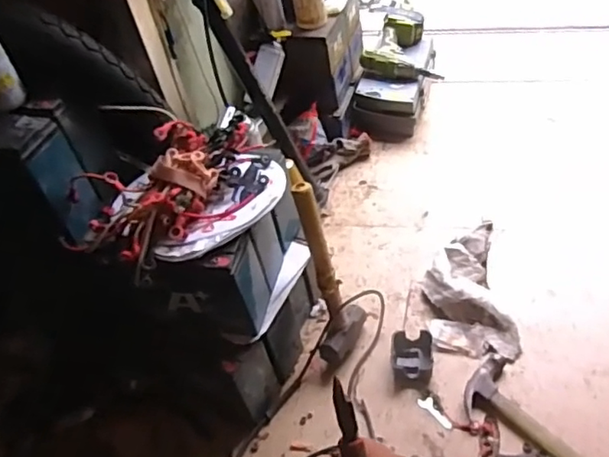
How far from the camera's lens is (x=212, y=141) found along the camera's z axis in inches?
33.90

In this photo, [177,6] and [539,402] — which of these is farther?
[177,6]

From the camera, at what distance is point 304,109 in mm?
1385

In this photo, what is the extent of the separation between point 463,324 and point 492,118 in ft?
2.310

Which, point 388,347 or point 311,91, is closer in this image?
point 388,347

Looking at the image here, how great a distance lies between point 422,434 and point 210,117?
71.8cm

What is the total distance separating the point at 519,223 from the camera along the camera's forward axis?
120.4 centimetres

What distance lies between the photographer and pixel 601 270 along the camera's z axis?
1.079 m

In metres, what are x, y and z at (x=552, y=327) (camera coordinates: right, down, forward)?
(0.458, 0.181, 1.015)

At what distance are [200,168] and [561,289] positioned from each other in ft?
2.343

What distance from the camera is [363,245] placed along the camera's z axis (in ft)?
4.041

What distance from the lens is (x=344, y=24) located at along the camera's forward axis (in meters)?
1.393

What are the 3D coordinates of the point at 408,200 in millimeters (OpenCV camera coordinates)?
(247, -67, 1318)

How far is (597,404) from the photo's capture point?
2.996ft

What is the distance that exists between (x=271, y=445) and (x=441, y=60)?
121.4 cm

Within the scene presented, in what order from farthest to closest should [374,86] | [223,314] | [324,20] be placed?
1. [374,86]
2. [324,20]
3. [223,314]

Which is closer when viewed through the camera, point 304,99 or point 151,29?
point 151,29

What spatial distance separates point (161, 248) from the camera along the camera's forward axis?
0.813 meters

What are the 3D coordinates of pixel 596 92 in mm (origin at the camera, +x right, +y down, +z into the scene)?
(846, -396, 1542)

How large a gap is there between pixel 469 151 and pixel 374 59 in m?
0.351

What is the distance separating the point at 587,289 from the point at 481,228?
0.245 meters

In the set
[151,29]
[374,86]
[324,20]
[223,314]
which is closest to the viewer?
[223,314]

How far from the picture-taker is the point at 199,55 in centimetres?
112.1
